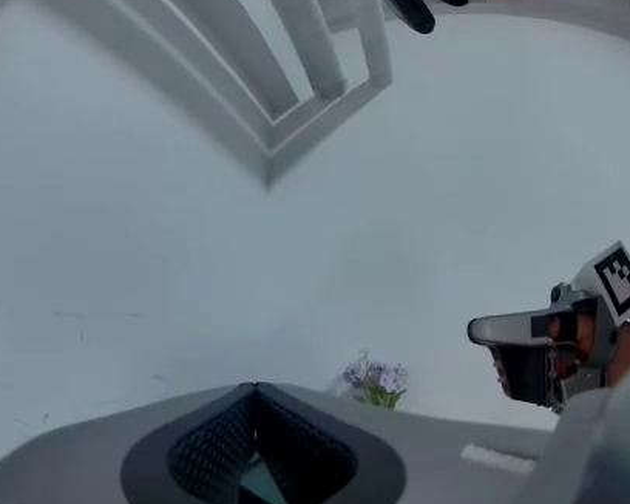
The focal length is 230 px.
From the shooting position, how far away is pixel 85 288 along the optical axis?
26.0 cm

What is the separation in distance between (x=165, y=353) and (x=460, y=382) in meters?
0.75

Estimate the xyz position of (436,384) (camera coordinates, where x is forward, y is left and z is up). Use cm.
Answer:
(57.1, -34.6, -34.7)

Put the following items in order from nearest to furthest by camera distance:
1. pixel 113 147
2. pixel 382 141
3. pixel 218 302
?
pixel 113 147, pixel 218 302, pixel 382 141

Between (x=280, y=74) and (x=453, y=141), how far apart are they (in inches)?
27.51

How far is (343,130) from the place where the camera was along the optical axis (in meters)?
0.89

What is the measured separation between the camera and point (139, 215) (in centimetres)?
37.5

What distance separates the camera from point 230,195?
2.243ft

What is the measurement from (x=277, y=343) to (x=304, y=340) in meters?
0.10

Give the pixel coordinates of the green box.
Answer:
[266,487]

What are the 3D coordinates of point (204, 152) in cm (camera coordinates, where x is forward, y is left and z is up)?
(57.3, 29.2, 28.4)

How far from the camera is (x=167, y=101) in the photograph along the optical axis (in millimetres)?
441

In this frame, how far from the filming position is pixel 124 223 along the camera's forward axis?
34.0cm

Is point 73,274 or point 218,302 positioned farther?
point 218,302

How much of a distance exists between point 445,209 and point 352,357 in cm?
52.2

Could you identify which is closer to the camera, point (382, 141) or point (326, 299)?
point (326, 299)

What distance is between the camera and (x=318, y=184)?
85.8 cm

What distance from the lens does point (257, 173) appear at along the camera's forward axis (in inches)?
33.52
